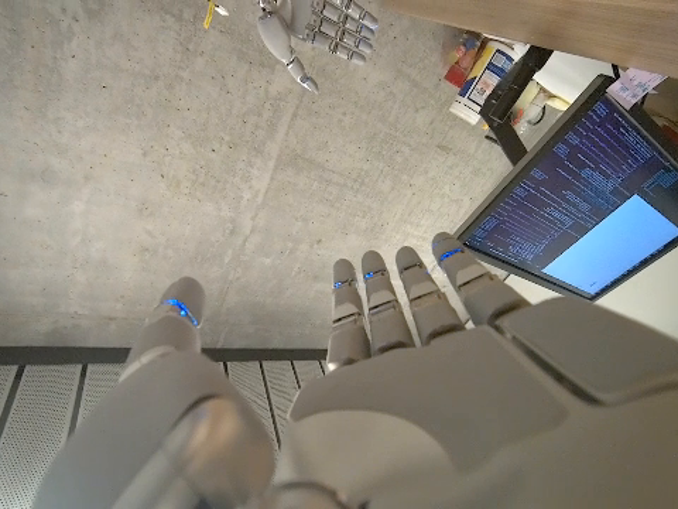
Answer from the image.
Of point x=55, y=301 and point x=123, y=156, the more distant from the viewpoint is point x=55, y=301.
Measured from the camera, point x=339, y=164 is 50.6 inches away.
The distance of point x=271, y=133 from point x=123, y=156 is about 18.8 inches.
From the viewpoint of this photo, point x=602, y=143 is 25.4 inches away.
